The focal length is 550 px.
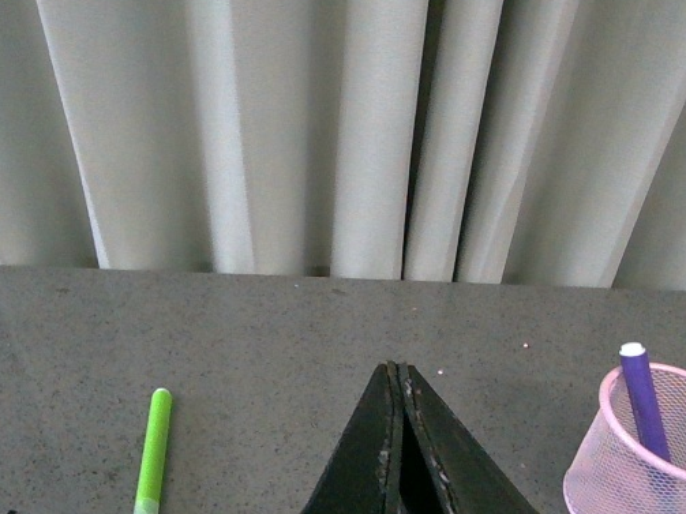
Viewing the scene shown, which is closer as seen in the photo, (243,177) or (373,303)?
(243,177)

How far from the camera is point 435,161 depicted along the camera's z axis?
52.4cm

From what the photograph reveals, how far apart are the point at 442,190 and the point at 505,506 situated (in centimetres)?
48.9

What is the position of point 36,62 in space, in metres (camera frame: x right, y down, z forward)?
(-0.282, -0.179, 0.498)

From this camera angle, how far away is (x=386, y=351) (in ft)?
1.637

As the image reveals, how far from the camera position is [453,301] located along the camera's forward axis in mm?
571

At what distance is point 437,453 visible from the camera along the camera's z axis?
0.239 ft

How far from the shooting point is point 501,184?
0.532 metres

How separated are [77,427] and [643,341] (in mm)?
513

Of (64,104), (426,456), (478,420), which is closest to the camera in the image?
(426,456)

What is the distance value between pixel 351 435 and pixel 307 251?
21.04 inches

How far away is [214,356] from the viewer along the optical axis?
0.478 m

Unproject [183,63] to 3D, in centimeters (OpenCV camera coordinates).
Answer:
(-14.8, -17.9, 50.6)

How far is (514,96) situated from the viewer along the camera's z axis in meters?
0.486

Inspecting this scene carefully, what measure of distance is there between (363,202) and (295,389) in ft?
0.651

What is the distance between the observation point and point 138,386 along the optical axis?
1.450 feet

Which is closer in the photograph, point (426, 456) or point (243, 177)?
point (426, 456)
